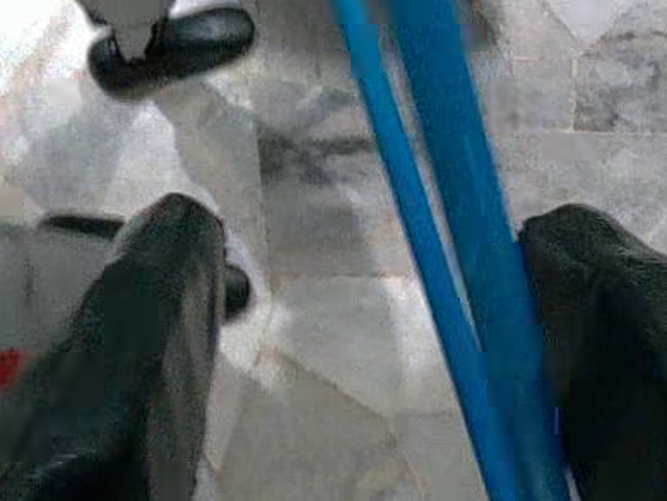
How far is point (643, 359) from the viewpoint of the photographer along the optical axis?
6.6 cm

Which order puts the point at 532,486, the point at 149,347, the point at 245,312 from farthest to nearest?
the point at 245,312
the point at 532,486
the point at 149,347

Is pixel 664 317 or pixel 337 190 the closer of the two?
pixel 664 317

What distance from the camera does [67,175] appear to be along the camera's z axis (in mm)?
759

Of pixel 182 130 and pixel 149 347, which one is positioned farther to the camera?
pixel 182 130

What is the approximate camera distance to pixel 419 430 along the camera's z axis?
760 mm

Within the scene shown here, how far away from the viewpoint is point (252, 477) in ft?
2.487

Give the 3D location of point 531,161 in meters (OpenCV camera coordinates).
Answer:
(0.223, -0.100, 0.777)

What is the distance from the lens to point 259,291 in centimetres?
75.7

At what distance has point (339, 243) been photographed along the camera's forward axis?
75.9cm

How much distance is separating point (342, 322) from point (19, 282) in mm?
527

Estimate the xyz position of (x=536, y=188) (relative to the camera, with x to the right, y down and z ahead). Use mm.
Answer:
(228, -69, 775)

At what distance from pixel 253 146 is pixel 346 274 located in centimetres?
17.5

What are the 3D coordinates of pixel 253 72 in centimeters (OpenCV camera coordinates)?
(-9.0, -20.1, 77.0)

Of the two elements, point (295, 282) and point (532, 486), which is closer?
point (532, 486)

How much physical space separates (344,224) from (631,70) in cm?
37.8

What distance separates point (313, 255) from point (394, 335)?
12.3cm

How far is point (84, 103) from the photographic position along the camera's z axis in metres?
0.767

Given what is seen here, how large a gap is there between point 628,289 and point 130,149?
2.452 feet

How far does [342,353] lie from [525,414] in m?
0.678

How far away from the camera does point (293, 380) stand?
75.7 centimetres

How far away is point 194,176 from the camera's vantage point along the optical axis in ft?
2.497

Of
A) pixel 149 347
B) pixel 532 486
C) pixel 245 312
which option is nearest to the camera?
pixel 149 347
